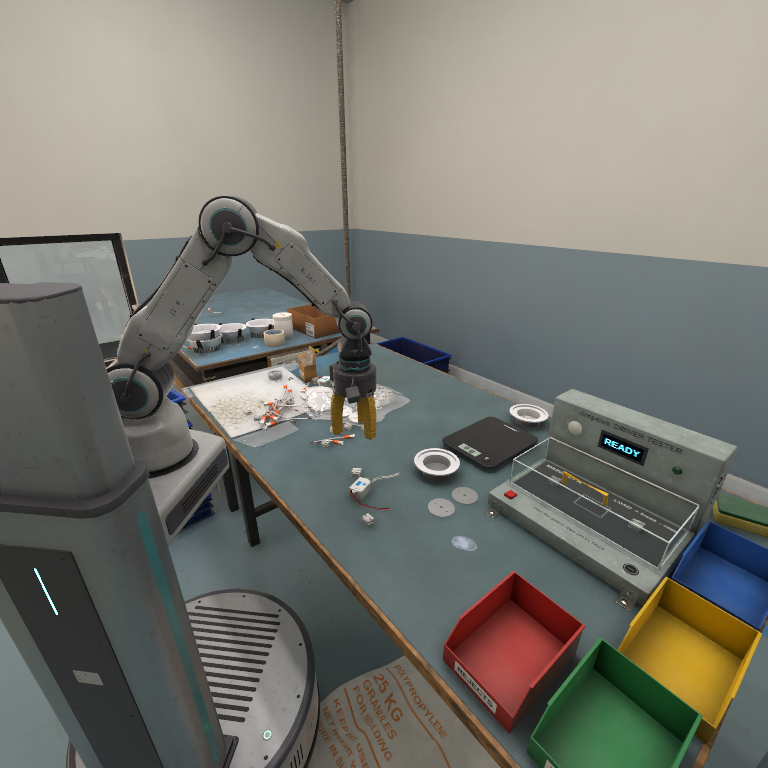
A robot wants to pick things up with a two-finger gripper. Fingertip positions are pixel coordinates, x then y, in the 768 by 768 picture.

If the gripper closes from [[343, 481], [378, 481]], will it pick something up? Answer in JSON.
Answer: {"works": false, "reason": "slips"}

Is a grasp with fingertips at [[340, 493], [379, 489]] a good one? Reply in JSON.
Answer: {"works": true}

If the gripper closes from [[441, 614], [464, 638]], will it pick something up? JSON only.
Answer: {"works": false, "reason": "off_balance"}

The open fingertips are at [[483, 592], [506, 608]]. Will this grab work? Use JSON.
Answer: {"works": true}

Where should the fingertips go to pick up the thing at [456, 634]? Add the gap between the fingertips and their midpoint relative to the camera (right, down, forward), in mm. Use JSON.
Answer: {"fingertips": [[540, 668], [558, 684]], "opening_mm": 27, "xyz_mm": [219, 387, 542]}

